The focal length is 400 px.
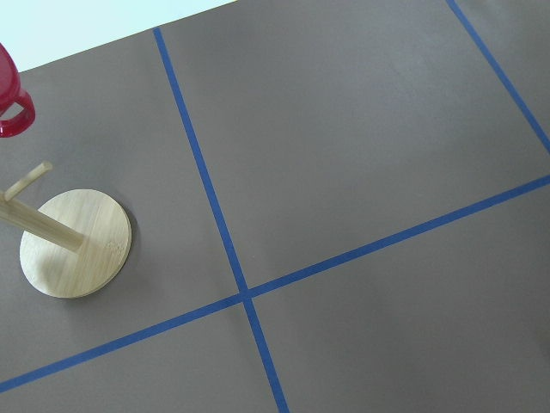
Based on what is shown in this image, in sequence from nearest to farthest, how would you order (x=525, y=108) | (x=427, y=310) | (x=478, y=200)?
(x=427, y=310)
(x=478, y=200)
(x=525, y=108)

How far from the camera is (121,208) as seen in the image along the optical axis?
1.537ft

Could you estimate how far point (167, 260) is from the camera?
0.457 meters

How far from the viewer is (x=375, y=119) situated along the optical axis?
1.648 ft

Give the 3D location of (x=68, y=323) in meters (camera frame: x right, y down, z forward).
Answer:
(-0.228, 0.127, 0.440)

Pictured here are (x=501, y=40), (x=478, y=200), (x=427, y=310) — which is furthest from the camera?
(x=501, y=40)

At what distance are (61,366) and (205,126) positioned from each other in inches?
12.52

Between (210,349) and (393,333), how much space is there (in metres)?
0.193

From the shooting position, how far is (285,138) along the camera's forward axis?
0.500 m

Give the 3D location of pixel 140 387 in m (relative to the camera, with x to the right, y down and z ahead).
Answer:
(-0.140, 0.186, 0.415)

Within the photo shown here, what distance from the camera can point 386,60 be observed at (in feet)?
1.738

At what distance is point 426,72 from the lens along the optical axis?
521 mm

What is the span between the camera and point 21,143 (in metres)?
0.517

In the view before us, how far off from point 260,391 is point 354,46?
442 mm

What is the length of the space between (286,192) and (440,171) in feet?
0.605

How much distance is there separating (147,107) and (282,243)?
0.256m

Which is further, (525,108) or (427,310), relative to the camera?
(525,108)

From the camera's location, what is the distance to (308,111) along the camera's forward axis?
511 mm

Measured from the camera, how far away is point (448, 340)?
41.5 centimetres

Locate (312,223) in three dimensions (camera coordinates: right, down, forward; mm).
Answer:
(43, 17, 463)

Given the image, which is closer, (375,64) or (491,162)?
(491,162)

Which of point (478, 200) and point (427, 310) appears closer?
point (427, 310)

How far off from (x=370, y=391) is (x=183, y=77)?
1.450ft
